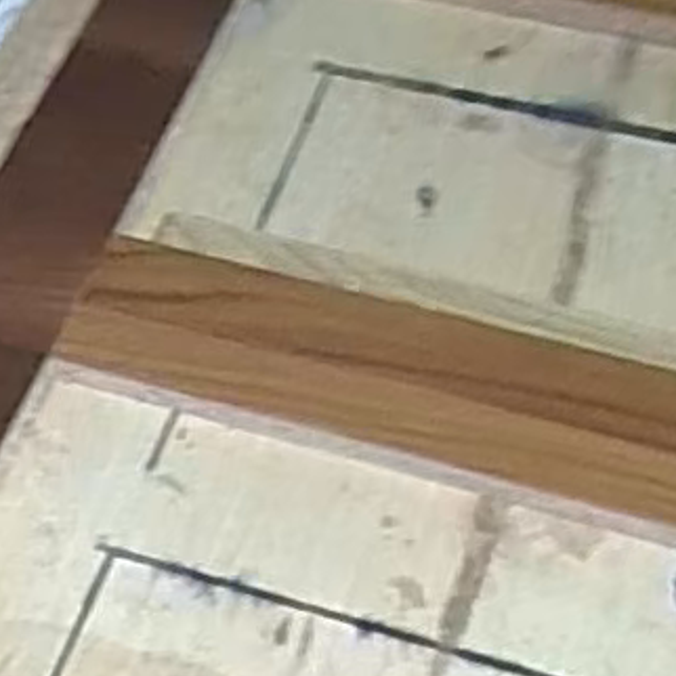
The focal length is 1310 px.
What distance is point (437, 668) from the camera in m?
0.422

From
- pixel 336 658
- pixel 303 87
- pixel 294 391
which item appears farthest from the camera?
pixel 303 87

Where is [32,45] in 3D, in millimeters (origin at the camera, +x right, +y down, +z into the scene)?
(-135, -129, 581)

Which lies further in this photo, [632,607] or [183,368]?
[183,368]

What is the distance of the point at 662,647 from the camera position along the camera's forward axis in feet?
1.387

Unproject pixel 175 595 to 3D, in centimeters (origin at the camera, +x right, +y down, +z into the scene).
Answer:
(-5.5, 8.7, 44.2)

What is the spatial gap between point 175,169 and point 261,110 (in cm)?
4.9

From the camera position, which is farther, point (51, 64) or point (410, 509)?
point (51, 64)

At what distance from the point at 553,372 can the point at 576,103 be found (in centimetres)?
14.4

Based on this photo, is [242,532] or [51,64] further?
[51,64]

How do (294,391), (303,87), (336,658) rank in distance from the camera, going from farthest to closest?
(303,87)
(294,391)
(336,658)

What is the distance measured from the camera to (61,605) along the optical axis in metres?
0.442

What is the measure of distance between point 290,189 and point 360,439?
0.420ft

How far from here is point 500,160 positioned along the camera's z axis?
0.542 meters

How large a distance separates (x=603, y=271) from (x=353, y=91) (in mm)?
141

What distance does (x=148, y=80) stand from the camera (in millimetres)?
560

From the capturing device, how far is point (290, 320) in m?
0.484

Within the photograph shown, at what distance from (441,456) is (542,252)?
0.328 ft

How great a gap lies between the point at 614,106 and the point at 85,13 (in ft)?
0.782

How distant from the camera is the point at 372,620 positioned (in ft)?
1.422

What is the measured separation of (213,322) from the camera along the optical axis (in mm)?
485

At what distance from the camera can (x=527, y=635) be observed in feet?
1.398

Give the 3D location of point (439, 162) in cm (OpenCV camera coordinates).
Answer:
(4.2, -7.3, 54.4)
